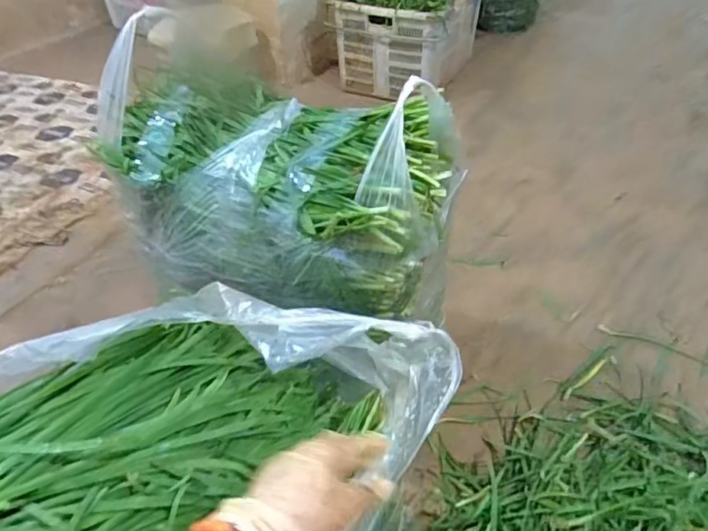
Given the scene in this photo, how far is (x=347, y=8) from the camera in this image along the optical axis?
94.54 inches

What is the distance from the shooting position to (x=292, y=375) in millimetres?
716

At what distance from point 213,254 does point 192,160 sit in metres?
0.14

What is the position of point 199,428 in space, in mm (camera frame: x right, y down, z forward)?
(-171, 180, 613)

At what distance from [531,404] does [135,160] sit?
902 millimetres

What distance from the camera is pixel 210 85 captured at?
852mm

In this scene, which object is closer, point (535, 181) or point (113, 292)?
point (113, 292)

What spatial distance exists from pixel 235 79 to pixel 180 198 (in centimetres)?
20.7

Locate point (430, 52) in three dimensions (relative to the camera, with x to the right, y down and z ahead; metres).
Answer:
(0.329, -0.919, 2.388)

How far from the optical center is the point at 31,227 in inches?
65.95

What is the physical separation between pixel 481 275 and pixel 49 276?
1191 mm

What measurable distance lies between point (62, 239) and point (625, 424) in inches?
61.61

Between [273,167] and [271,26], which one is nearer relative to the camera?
[273,167]

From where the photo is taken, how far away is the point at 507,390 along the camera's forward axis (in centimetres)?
119.5

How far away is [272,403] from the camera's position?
664mm

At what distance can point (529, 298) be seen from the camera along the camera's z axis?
1.45 meters

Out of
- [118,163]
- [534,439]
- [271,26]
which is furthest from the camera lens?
[271,26]

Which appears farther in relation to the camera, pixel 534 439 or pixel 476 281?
pixel 476 281

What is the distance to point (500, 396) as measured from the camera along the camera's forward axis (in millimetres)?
1183

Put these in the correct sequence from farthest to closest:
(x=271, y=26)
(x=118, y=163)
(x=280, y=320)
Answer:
(x=271, y=26)
(x=118, y=163)
(x=280, y=320)

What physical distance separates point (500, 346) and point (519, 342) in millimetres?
53

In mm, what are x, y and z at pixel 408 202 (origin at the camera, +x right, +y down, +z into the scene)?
(68, -79, 693)

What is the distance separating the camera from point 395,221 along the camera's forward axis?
0.68 metres
